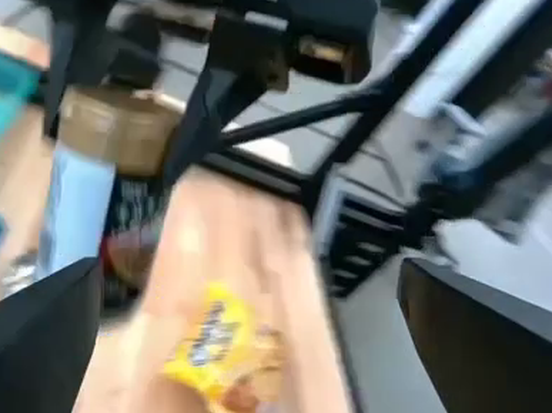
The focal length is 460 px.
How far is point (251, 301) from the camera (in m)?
0.591
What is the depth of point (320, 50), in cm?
19.3
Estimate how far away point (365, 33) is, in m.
0.179
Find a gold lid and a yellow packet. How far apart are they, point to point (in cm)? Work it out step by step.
Gold lid: at (119, 124), depth ≈ 19.0 cm
Yellow packet: at (224, 362), depth ≈ 45.4 cm
Difference in the image plane ≈ 20.0 cm
Depth difference = 45.4 - 19.0 = 26.4 cm
Distance = sqrt(difference in the image plane^2 + depth difference^2) = sqrt(20.0^2 + 26.4^2) = 33.1 cm
